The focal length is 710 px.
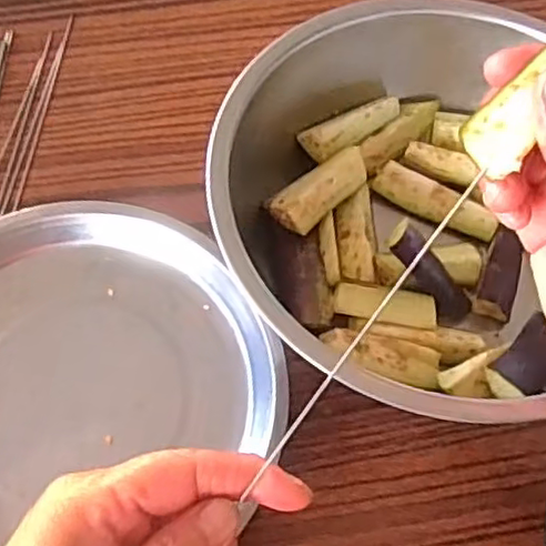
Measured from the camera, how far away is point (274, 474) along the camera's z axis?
0.775ft

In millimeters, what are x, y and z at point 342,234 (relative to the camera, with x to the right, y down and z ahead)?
(36, -20, 369)

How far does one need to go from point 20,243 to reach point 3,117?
0.093 metres

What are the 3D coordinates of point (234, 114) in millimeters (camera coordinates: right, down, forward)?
(-17, -71, 316)

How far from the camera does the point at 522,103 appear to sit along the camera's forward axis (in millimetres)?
219

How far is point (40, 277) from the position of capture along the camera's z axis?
13.95 inches

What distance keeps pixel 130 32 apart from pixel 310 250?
7.52 inches

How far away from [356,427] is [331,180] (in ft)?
0.394

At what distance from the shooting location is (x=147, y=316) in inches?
13.97

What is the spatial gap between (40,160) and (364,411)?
0.726 ft

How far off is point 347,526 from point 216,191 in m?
0.157

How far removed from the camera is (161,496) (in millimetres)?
227

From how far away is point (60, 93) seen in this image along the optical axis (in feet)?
1.354

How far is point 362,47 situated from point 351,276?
0.138 metres

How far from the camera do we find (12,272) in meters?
0.352

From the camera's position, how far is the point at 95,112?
0.410m

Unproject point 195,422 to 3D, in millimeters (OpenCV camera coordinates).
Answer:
(-36, 69, 331)

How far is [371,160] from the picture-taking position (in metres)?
0.384
